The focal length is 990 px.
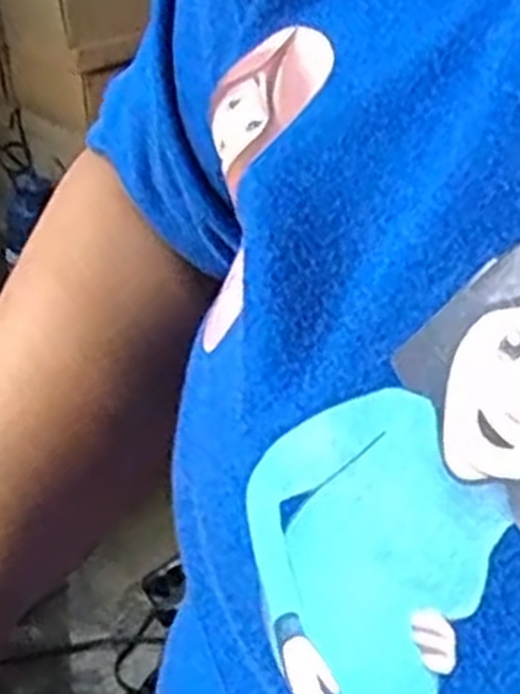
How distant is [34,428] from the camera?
30.2cm

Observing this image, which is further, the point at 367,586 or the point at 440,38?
the point at 440,38

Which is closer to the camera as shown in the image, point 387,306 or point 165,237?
point 387,306

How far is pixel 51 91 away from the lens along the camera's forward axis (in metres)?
1.174

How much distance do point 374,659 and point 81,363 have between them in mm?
178

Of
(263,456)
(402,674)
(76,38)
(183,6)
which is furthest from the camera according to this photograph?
(76,38)

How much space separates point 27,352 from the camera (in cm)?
31.4

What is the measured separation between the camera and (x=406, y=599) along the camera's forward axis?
158 mm

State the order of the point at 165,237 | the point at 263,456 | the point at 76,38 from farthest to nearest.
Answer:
the point at 76,38 → the point at 165,237 → the point at 263,456

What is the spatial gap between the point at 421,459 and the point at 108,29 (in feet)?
3.276

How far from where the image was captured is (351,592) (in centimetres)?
16.3

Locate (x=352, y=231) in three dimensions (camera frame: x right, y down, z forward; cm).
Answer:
(1.7, -2.1, 18.3)

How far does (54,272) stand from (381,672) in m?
0.208

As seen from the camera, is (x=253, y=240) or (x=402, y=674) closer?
(x=402, y=674)

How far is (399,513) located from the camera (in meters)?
0.162

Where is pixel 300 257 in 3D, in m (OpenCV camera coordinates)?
(0.007, -0.017, 0.184)

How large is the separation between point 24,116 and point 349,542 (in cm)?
111.9

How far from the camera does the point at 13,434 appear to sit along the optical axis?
0.300m

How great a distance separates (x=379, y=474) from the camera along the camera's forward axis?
165mm

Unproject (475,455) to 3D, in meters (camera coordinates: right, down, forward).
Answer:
(0.035, 0.017, 0.159)

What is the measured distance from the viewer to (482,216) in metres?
0.166

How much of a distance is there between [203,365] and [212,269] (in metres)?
0.111

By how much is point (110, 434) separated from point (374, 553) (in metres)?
0.161
